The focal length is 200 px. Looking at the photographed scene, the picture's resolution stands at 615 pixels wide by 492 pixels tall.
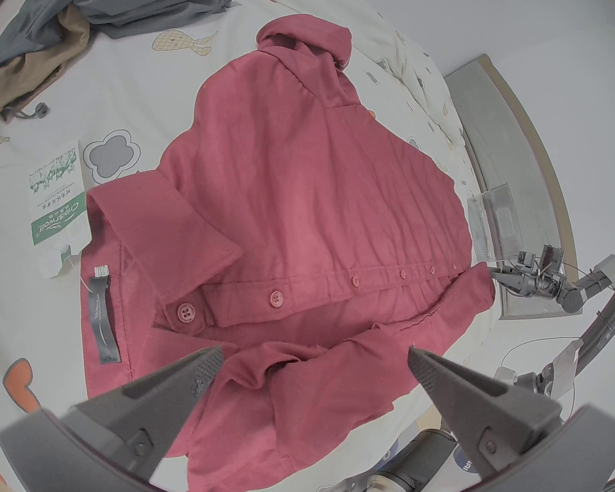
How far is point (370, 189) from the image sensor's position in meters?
0.241

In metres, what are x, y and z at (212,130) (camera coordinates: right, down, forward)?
(-0.062, -0.076, 0.112)

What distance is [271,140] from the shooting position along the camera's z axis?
15.4 centimetres

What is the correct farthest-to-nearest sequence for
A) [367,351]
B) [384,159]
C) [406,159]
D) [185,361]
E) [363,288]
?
[406,159] → [384,159] → [363,288] → [367,351] → [185,361]

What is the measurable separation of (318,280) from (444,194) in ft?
1.301

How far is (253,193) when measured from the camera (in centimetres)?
13.1

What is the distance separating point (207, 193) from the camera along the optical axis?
115 millimetres

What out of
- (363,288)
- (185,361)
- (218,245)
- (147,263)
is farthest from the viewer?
(363,288)

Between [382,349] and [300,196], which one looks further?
[300,196]

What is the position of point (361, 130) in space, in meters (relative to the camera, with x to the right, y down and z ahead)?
(0.075, -0.162, 0.250)

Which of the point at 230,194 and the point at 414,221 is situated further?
the point at 414,221

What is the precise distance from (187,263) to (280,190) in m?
0.091

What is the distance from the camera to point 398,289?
234 mm

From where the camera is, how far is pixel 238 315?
0.392 feet

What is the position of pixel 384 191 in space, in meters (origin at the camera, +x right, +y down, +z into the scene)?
(0.106, -0.076, 0.259)

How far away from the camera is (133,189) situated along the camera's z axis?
3.54 inches

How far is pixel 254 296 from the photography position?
0.418 ft

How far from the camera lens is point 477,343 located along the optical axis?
0.420 metres

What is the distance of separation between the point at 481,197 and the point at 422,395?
57.3 cm

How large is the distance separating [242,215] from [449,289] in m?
0.362

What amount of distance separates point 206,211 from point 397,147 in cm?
32.0

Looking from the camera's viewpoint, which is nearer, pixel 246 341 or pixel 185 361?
pixel 185 361

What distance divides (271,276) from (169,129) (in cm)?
14.7
